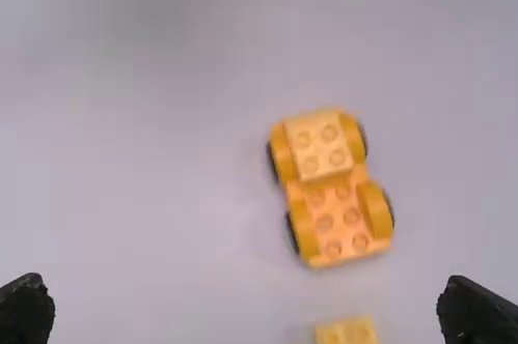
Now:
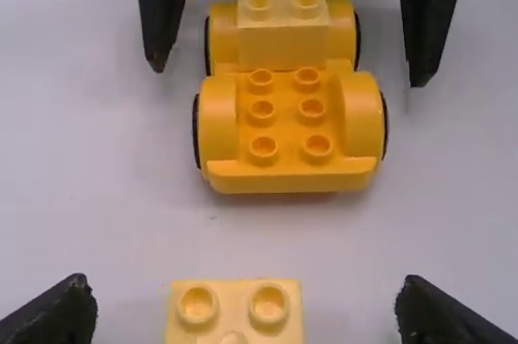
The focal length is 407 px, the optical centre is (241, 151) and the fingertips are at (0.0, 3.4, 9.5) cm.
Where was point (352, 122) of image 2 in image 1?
[375, 221]
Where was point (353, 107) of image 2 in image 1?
[374, 212]
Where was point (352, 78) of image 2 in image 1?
[370, 193]
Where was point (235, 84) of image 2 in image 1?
[305, 204]
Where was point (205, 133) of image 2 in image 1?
[302, 242]
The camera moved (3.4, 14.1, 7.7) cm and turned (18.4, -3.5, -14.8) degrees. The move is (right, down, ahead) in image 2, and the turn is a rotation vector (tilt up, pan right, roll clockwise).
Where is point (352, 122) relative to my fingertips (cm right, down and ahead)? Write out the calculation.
In image 1: (375, 221)
Lens distortion: small
Corrected for the turn = (375, 221) rotated by (-18.4, 3.5, 14.8) degrees = (379, 414)
Disparity in y = 414 − 122 = 292 px
Pixels from centre = 414 − 151 = 263 px
Depth = (focal length × move down − pixels from centre × move ahead) / disparity = (407 × 14.1 − 263 × 7.7) / 292 = (5738.7 − 2025.1) / 292 = 3713.6 / 292 = 12.7 cm
Right of the camera = (x − centre x) × depth / focal length = (352 − 241) × 12.7 / 407 = 3.5 cm
Down from the camera = (y − centre y) × depth / focal length = (122 − 151) × 12.7 / 407 = -0.9 cm
Offset = (right, down, depth) − fingertips = (3.5, -0.9, 12.7) − (0.0, 3.4, 9.5) = (3.5, -4.3, 3.2) cm
Would the fingertips close on that exact spot? no
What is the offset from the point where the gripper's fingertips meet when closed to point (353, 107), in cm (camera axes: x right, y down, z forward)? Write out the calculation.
In image 1: (374, 212)
Lens distortion: small
Corrected for the turn = (374, 212) rotated by (-18.4, 3.5, 14.8) degrees = (379, 402)
Disparity in y = 402 − 107 = 295 px
Pixels from centre = 402 − 151 = 251 px
Depth = (focal length × move down − pixels from centre × move ahead) / disparity = (407 × 14.1 − 251 × 7.7) / 295 = (5738.7 − 1932.7) / 295 = 3806 / 295 = 12.9 cm
Right of the camera = (x − centre x) × depth / focal length = (353 − 241) × 12.9 / 407 = 3.5 cm
Down from the camera = (y − centre y) × depth / focal length = (107 − 151) × 12.9 / 407 = -1.4 cm
Offset = (right, down, depth) − fingertips = (3.5, -1.4, 12.9) − (0.0, 3.4, 9.5) = (3.5, -4.8, 3.4) cm
Would the fingertips close on that exact spot? no
